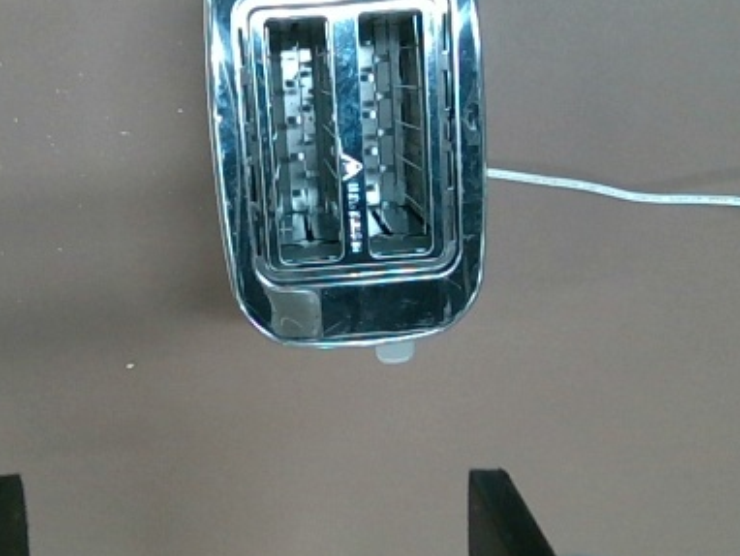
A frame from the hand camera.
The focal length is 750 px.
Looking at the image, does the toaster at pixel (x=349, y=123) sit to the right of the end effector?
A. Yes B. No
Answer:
A
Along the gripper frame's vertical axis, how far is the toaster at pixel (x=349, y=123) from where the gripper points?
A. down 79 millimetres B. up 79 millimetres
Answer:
B
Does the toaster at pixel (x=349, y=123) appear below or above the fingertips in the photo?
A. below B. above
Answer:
B
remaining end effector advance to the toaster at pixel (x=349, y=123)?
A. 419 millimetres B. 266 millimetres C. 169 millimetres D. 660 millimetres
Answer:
B
